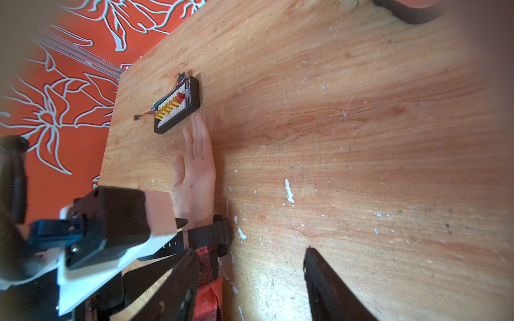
Along where the gripper points, the separation between its tips and the plaid sleeve is 4.8 cm.
Relative to where the gripper currently aims, the plaid sleeve lies 5.0 cm to the left and 14.3 cm down.
